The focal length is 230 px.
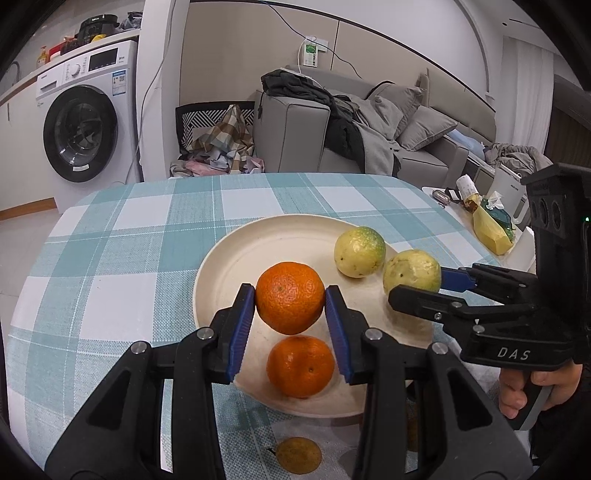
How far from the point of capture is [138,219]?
0.242 m

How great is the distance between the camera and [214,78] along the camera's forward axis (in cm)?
115.6

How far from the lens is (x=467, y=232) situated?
330mm

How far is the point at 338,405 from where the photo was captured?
10.8cm

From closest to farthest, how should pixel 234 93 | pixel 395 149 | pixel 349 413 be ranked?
pixel 349 413
pixel 395 149
pixel 234 93

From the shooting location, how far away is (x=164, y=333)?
0.468 ft

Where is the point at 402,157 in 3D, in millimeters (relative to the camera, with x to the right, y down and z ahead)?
(595, -386, 1042)

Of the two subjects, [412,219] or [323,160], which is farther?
[323,160]

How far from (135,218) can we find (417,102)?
1467 millimetres

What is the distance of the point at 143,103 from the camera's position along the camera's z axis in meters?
0.724

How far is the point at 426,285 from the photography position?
13.2 centimetres

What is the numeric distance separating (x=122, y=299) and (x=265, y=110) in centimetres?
111.1

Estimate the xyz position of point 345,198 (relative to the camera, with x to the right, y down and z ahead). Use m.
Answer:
(0.089, -0.051, 0.348)

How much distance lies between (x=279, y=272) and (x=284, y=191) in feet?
0.769

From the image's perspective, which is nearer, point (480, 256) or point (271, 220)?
point (271, 220)

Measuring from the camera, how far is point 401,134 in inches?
46.95

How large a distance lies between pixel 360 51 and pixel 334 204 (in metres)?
1.628

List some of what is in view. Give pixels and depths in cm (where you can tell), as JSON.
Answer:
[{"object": "small brown fruit", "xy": [298, 455]}, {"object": "cream plate", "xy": [236, 266], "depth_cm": 20.1}, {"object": "checked tablecloth", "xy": [111, 251], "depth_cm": 19.3}]
